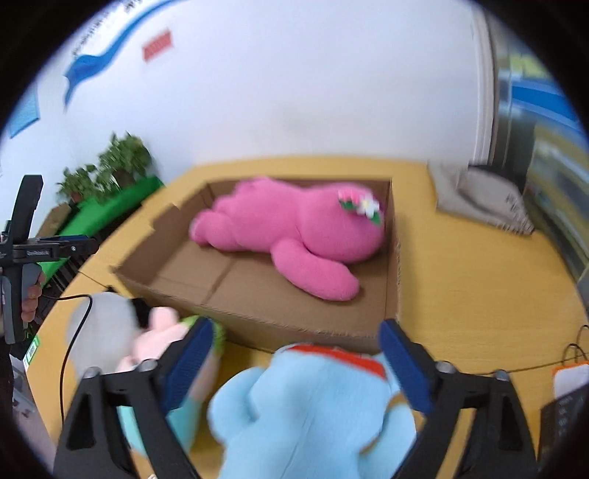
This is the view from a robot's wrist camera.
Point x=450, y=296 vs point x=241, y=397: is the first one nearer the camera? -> nope
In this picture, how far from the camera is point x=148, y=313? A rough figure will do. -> 25 cm
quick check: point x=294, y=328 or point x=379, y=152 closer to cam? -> point x=294, y=328
